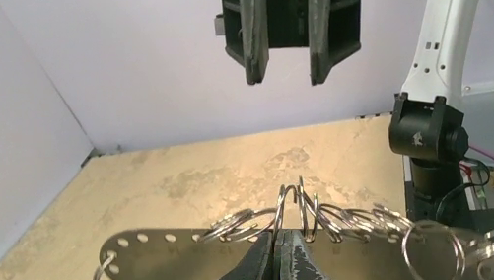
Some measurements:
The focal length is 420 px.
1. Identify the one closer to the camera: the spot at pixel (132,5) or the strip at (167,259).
the strip at (167,259)
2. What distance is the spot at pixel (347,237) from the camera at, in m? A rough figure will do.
approximately 0.15 metres
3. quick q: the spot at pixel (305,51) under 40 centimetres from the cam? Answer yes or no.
no
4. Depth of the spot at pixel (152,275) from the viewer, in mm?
approximately 151 millimetres
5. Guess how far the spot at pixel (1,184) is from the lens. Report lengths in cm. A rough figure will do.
approximately 86 centimetres
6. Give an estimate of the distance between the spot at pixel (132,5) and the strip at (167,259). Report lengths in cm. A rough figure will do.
approximately 78 centimetres
